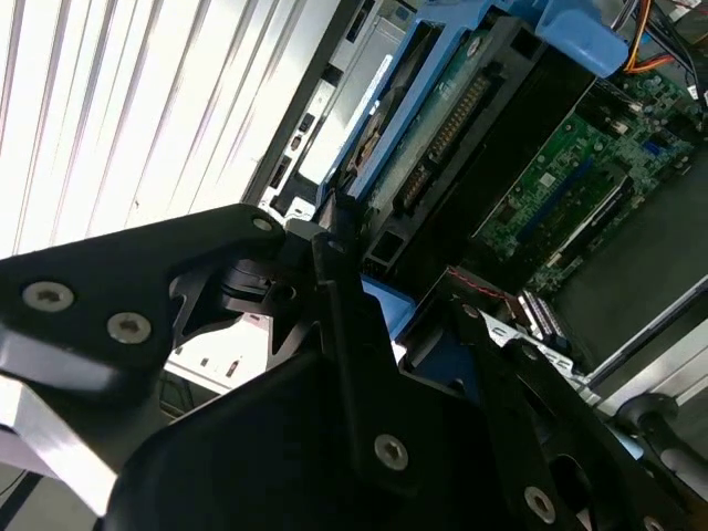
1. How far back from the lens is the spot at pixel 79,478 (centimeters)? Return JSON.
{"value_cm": 6.5}
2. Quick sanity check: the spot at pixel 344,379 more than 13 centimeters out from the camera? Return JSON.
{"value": false}
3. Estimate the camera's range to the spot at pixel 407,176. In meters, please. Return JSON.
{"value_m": 0.127}
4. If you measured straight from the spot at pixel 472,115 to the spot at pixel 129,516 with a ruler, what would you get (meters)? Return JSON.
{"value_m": 0.112}
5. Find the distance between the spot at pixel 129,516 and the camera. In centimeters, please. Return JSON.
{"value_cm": 5.1}
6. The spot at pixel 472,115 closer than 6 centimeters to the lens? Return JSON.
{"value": false}
